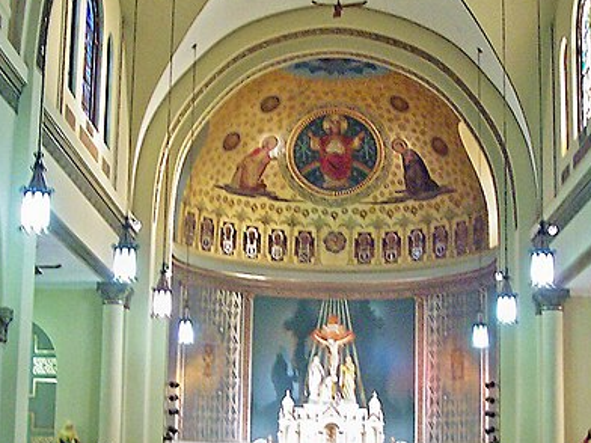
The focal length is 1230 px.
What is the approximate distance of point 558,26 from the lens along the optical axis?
24.0 metres

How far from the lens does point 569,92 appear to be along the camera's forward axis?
925 inches

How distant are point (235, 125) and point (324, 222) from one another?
361 centimetres

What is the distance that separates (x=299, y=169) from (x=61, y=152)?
13500mm

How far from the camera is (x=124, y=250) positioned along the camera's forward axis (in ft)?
60.4

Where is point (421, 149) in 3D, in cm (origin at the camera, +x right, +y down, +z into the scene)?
(330, -187, 3220)

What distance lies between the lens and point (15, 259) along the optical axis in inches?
665

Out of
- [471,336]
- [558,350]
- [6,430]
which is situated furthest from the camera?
[471,336]

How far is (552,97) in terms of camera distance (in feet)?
81.7

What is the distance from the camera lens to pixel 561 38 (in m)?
23.8

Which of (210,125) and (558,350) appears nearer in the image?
(558,350)

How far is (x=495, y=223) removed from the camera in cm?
3050

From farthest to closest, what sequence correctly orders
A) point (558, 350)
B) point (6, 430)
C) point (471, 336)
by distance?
point (471, 336) → point (558, 350) → point (6, 430)

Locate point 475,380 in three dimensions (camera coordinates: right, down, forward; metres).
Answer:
(4.51, 3.98, 30.46)

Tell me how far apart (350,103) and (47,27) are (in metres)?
15.0

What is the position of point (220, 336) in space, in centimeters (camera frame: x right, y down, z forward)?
(-191, 295, 3134)

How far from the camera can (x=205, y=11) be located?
80.6 feet

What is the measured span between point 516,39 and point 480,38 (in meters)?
0.89

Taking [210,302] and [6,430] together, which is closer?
[6,430]

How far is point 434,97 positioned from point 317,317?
21.6 ft

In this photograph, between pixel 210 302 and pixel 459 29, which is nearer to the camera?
pixel 459 29

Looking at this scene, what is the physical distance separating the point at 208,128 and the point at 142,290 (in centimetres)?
592

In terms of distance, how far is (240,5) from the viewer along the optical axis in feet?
84.1
